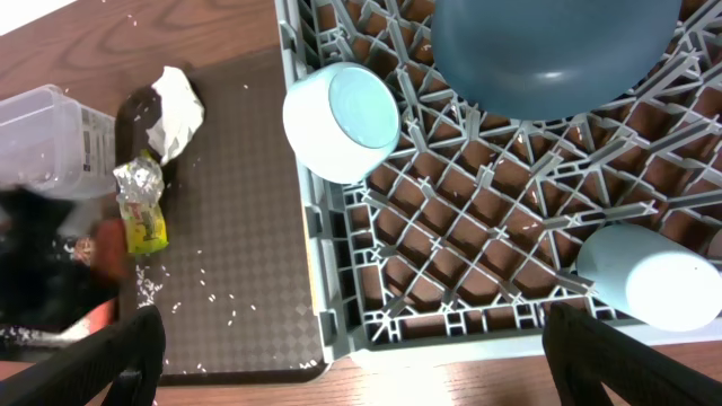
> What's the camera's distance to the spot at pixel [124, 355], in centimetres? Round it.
8
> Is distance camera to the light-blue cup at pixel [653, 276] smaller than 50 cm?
yep
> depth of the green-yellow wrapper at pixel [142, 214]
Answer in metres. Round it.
0.49
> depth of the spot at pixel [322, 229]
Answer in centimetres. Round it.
35
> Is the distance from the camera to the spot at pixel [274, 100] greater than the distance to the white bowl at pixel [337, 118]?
yep
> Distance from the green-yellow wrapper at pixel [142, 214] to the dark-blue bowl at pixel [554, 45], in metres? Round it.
0.51
